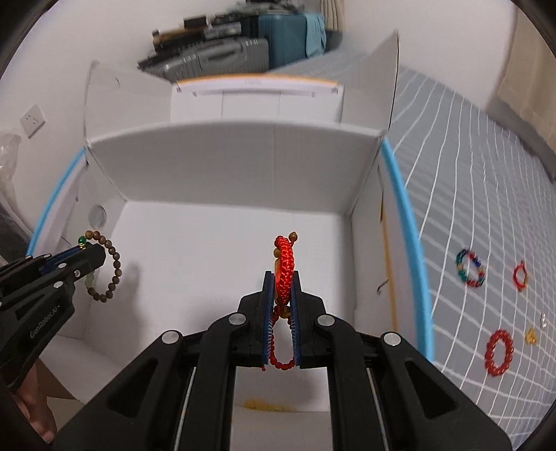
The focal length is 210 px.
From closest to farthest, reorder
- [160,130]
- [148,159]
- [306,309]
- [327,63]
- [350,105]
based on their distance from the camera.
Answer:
1. [306,309]
2. [160,130]
3. [148,159]
4. [350,105]
5. [327,63]

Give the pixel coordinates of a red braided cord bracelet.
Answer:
(285, 265)

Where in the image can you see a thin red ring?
[520,276]

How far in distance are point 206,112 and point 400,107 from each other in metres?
0.56

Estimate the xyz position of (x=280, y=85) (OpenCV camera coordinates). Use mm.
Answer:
(-6, -261, 335)

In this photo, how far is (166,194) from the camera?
0.811 ft

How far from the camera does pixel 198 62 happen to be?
0.46m

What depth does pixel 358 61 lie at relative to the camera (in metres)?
0.71

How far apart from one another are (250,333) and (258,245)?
0.17 meters

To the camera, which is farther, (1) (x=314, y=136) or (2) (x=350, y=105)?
(2) (x=350, y=105)

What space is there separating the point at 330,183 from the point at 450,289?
0.677ft

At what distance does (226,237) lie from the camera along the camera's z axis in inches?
9.37

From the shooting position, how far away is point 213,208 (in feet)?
0.85

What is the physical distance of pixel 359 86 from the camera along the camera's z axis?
24.1 centimetres

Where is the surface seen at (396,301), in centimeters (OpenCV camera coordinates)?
(7.0, 4.6, 11.4)

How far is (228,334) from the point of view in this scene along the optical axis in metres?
0.07

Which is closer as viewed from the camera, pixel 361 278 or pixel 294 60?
pixel 361 278

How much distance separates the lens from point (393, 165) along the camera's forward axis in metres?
0.14

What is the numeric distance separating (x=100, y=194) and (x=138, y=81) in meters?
0.20
